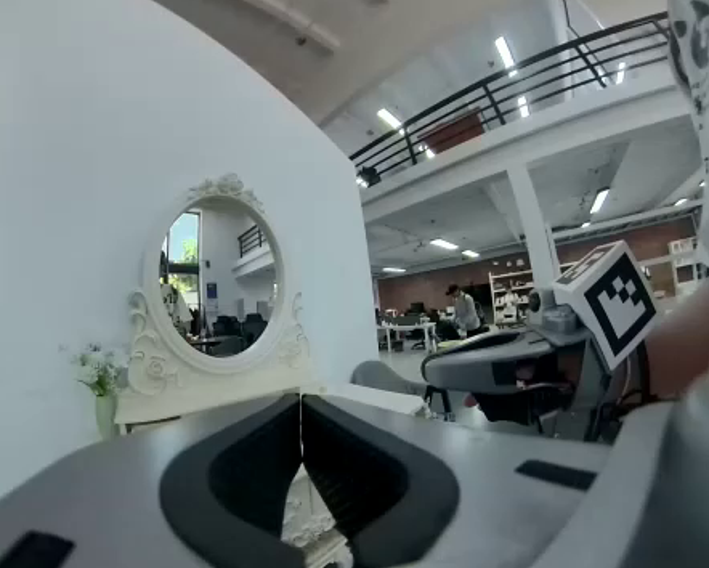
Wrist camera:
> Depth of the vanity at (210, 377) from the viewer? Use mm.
659 mm.
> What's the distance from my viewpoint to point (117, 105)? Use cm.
48.8 cm.
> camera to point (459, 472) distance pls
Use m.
0.055 m.
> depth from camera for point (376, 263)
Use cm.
505.6 cm.
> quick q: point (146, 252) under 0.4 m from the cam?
No.
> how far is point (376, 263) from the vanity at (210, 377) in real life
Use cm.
454.4 cm.
